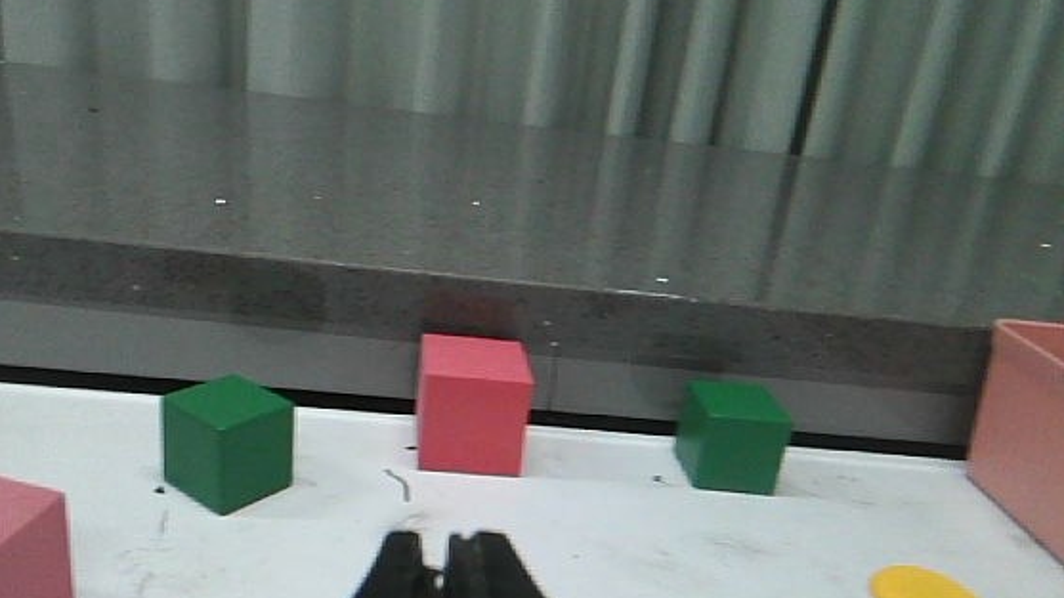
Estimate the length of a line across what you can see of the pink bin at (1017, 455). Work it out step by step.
Real size ≈ 12.1 cm
Opposite edges: (1017, 321), (1017, 520)
Size in pixels = 520 - 321 = 199 px
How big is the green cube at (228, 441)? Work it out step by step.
Real size ≈ 7.0 cm
Opposite edges: (225, 377), (232, 511)
Size in pixels = √((232 - 225)² + (511 - 377)²) = 134 px
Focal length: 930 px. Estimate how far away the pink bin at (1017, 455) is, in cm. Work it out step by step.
Distance = focal length · real size / size in pixels = 930 · 12.1 / 199 = 56.5 cm
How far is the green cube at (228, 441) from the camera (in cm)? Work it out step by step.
Distance = focal length · real size / size in pixels = 930 · 7.0 / 134 = 48.6 cm
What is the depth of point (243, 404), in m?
0.47
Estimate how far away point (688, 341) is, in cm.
57.4
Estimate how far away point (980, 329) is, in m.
0.57
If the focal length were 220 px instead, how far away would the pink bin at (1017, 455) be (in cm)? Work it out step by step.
Distance = focal length · real size / size in pixels = 220 · 12.1 / 199 = 13.4 cm
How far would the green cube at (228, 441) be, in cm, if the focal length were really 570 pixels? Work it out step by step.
Distance = focal length · real size / size in pixels = 570 · 7.0 / 134 = 29.8 cm
